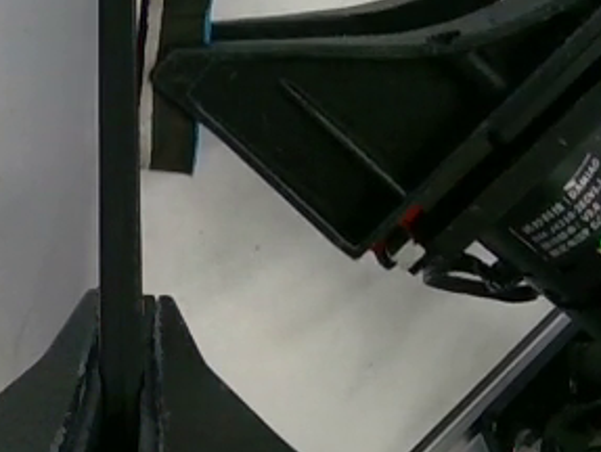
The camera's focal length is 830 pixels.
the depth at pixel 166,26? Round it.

approx. 23 cm

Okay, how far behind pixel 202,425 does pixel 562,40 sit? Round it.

approx. 14 cm

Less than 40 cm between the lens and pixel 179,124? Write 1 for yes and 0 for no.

1

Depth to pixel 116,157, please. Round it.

approx. 11 cm

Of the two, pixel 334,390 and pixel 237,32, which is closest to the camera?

pixel 237,32

